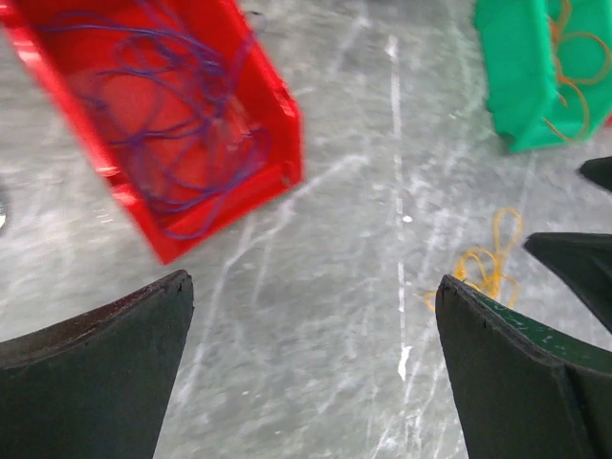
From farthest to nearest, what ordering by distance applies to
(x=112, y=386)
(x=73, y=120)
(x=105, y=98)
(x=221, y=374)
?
(x=221, y=374) → (x=105, y=98) → (x=73, y=120) → (x=112, y=386)

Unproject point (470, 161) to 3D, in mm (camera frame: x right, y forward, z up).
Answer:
(174, 423, 72)

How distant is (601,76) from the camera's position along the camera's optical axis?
414mm

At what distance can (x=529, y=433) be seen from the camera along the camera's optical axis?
0.076 metres

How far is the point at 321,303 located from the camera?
0.352 metres

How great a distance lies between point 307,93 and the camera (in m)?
0.356

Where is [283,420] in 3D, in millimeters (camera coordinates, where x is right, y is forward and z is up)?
(-18, 336, -156)

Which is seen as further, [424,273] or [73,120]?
[424,273]

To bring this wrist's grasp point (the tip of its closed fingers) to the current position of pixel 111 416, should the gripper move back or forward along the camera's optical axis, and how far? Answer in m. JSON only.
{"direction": "back", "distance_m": 0.053}

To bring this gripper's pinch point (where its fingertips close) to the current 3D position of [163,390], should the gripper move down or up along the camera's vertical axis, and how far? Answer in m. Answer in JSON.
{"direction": "down", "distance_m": 0.030}

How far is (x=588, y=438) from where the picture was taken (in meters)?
0.059

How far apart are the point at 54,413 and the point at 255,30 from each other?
32.8 centimetres

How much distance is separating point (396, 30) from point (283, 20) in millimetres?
116

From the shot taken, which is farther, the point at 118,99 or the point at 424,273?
the point at 424,273

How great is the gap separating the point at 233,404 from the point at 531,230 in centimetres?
36.5

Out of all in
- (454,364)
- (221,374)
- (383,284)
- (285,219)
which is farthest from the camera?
(383,284)

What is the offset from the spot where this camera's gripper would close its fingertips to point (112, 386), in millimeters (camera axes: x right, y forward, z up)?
(-47, -53, -18)

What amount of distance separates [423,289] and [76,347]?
351 millimetres

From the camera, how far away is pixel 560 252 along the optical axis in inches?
8.40

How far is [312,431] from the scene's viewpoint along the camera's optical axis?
0.345 meters

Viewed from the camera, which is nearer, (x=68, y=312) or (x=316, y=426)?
(x=68, y=312)

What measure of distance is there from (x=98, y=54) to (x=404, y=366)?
35.6 centimetres

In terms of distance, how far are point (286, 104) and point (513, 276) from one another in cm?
32.6

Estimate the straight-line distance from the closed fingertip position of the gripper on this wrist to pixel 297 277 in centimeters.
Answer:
19.8

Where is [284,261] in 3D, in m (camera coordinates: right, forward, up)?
(-0.017, 0.342, -0.026)

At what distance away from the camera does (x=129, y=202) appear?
0.231 metres

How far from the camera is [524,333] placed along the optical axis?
0.286 feet
